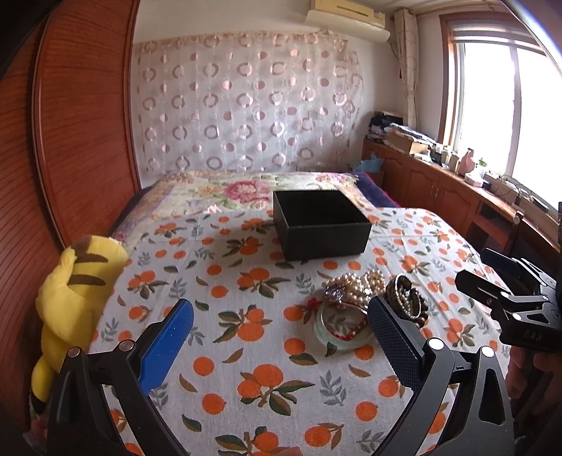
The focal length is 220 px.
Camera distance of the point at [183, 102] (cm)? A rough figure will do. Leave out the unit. 160
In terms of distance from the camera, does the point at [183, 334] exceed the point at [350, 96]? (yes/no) no
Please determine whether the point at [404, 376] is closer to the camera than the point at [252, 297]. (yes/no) yes
